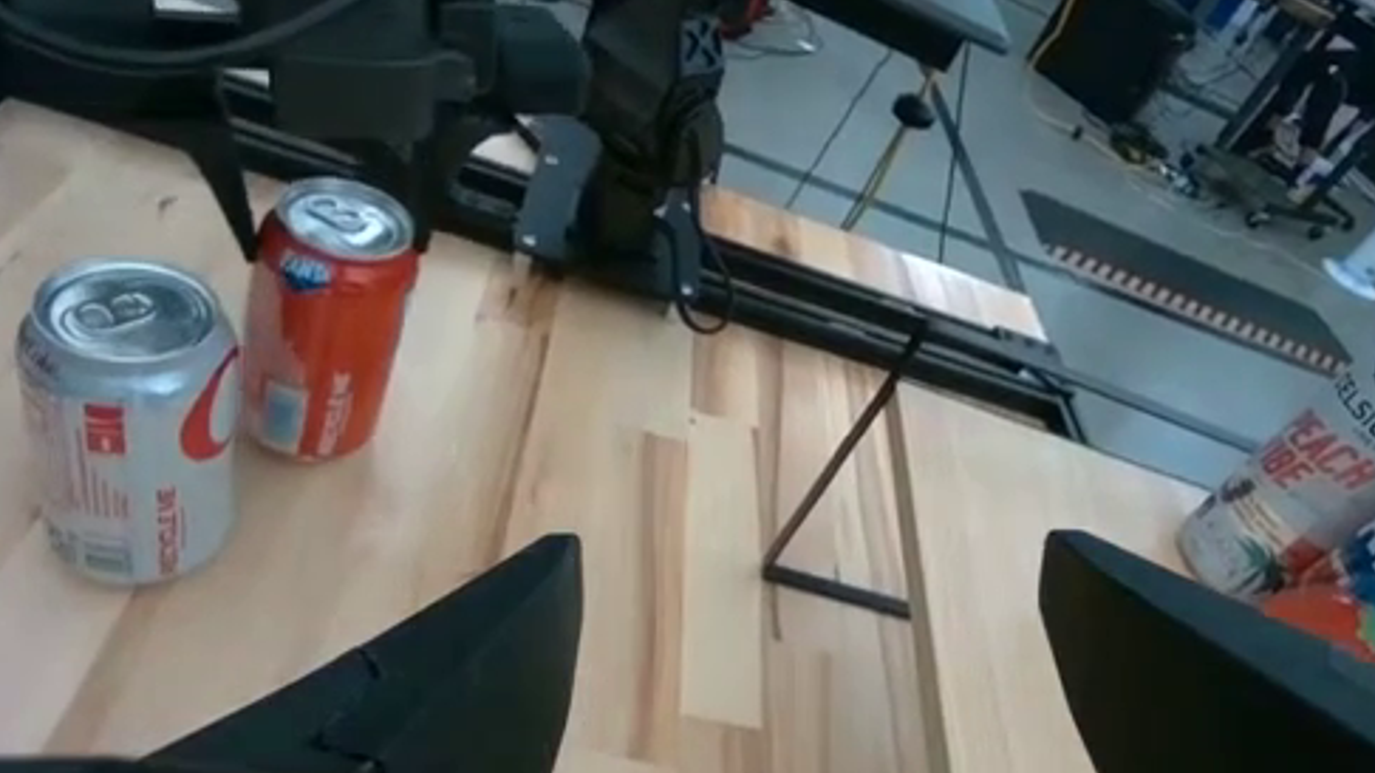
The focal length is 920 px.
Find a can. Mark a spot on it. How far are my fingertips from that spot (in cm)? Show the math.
Where the fingertips would meet: pixel (827, 565), depth ≈ 10.9 cm
Can: pixel (326, 318), depth ≈ 37.3 cm
Ahead = object depth - fingertip depth = 37.3 - 10.9 = 26.4 cm
Right of the fingertips ≈ -17.8 cm
Down from the fingertips ≈ -5.5 cm
Total distance = √(ahead² + right² + down²) = √(26.4² + (-17.8)² + (-5.5)²) = 32.3 cm
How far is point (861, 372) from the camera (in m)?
0.67
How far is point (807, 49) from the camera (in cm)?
355.9
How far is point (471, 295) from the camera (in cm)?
56.3
